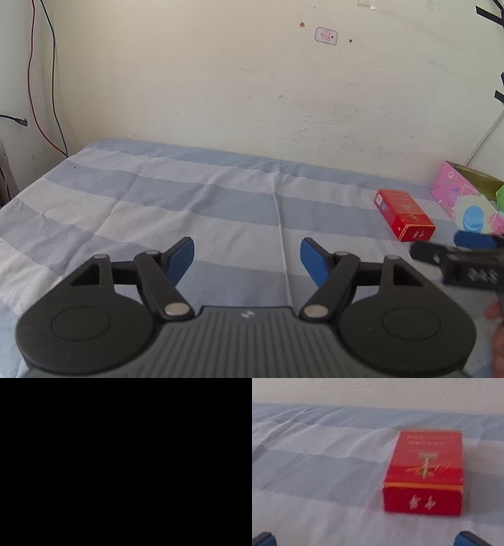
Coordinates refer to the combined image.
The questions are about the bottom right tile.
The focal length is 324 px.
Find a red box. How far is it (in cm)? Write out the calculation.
Position in the image: (423, 472)
Edges: (386, 473), (463, 473)
Size in the image = 463 - 386 = 77 px
Real size ≈ 5.3 cm
Distance = focal length × real size / size in the image = 324 × 5.3 / 77 = 22.3 cm
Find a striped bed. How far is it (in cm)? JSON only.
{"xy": [274, 476], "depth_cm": 27.5}
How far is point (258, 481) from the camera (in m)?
0.270
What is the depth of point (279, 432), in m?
0.345
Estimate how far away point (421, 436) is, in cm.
26.7
